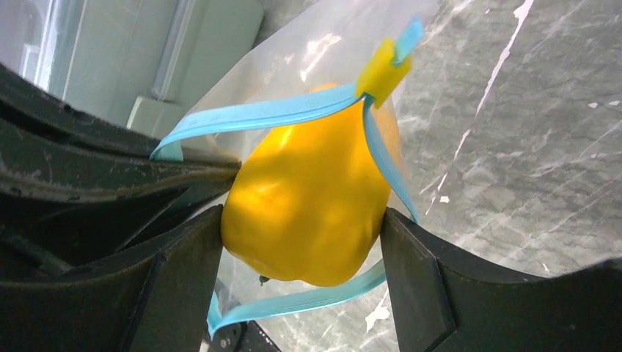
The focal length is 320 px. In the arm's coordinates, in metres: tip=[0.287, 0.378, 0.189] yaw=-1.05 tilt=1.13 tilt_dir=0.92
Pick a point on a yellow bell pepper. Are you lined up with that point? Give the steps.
Yellow bell pepper: pixel (308, 205)
Spot straight below the gripper: (304, 214)
Offset right in the picture ~ 0.017 m
Offset up in the picture ~ 0.004 m
Picture right, in the arm's axes = (cos(yaw), sin(yaw)) = (cos(-1.05), sin(-1.05)) = (0.498, -0.867)
Picture up, in the arm's axes = (-sin(yaw), cos(yaw)) = (0.867, 0.498)
Move = offset right * picture right + offset up * picture up = 0.017 * (0.498, -0.867) + 0.004 * (0.867, 0.498) = (0.012, -0.013) m
Goal = tip + move = (0.287, 0.378) + (0.012, -0.013) = (0.299, 0.365) m
Distance to move = sqrt(0.012**2 + (-0.013)**2) = 0.018 m
Lined up (within 0.02 m)? 0.018 < 0.02, so yes
